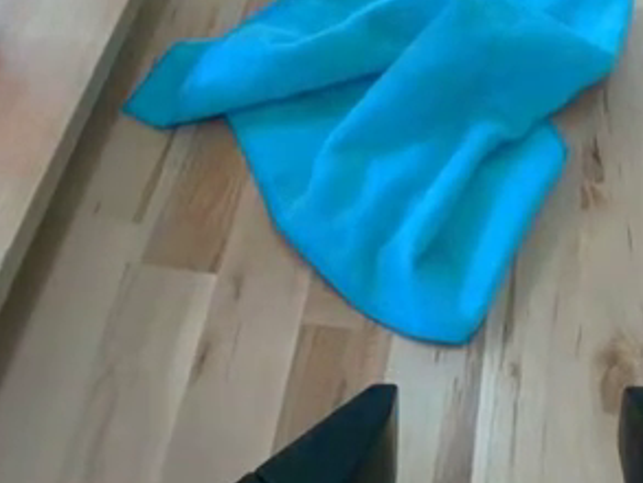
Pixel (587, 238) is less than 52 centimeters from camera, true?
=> Yes
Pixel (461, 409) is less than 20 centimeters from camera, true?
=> No
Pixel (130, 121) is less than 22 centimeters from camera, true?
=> No
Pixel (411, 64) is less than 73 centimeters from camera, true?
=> Yes
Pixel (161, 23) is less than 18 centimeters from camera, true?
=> No
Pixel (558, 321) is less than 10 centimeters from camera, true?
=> No
